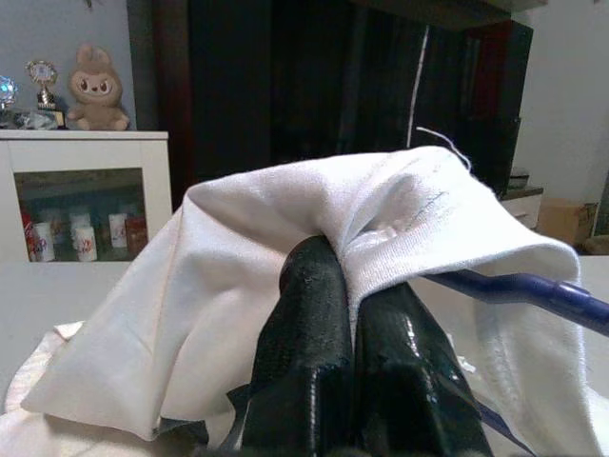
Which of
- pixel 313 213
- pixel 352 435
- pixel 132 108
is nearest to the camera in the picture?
pixel 352 435

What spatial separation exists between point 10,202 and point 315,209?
35.72 inches

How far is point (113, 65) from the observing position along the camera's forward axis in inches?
42.32

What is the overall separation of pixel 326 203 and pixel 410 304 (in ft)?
0.109

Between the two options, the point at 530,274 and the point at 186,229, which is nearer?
the point at 530,274

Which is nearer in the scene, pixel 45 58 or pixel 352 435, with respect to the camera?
pixel 352 435

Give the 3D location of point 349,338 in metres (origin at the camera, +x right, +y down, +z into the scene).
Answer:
(0.007, 0.017, 0.063)

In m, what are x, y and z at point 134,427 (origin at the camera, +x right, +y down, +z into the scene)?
(-0.073, 0.082, 0.162)

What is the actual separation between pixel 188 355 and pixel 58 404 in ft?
0.339

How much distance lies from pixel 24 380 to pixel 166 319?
0.780 ft

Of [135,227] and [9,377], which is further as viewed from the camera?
[135,227]

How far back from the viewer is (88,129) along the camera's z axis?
1005mm

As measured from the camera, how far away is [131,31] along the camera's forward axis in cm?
108.3

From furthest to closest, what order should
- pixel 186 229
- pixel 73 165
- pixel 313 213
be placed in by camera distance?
1. pixel 73 165
2. pixel 186 229
3. pixel 313 213

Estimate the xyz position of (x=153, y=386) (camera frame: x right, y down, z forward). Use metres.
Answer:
(-0.057, 0.056, 0.141)

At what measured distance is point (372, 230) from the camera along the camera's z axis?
3.42 inches

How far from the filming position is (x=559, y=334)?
0.092 metres

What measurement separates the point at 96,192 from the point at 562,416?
3.252 ft

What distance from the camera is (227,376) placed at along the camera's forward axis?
0.117 meters

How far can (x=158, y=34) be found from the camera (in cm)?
104.5

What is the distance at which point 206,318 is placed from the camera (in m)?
0.122

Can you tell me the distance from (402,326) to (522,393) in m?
0.062

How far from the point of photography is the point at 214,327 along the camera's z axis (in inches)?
4.72
